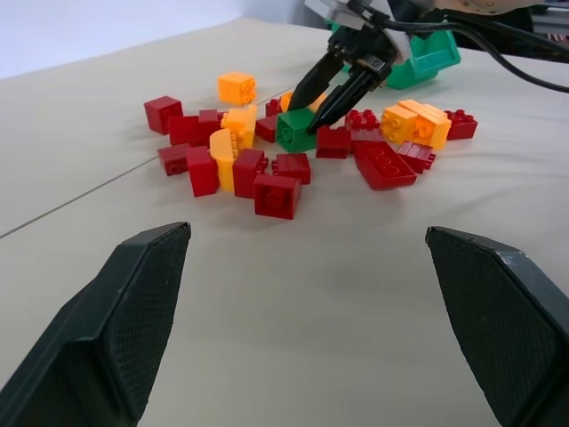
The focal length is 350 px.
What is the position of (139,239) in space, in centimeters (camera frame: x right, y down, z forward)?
(-3.3, 0.6, 7.9)

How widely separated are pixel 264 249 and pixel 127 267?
17.6cm

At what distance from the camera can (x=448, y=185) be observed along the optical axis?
0.308 metres

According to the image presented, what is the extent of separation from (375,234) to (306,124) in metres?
0.140

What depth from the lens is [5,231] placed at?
252 millimetres

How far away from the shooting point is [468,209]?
28.2 cm

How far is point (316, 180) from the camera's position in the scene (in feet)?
1.017

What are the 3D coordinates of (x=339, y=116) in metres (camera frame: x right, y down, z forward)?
(0.053, -0.095, 0.341)

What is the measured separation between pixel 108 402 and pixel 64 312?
0.058 feet

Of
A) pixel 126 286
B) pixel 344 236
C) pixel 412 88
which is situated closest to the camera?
pixel 126 286

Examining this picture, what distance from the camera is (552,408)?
0.061 meters

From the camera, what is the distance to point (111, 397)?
0.061 metres

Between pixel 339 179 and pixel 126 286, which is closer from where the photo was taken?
pixel 126 286

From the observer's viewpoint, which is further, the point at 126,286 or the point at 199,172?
the point at 199,172

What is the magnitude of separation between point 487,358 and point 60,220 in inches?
11.28

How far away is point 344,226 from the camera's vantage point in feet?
0.861

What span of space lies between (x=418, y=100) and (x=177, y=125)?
1.044ft

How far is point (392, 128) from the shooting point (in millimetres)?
363

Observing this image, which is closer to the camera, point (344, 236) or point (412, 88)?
point (344, 236)

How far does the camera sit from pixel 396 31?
0.283 metres

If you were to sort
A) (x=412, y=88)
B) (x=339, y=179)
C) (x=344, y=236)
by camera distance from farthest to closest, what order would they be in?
(x=412, y=88), (x=339, y=179), (x=344, y=236)

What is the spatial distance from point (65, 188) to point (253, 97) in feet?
0.842

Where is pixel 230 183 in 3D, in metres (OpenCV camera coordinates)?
(-0.045, -0.026, 0.290)
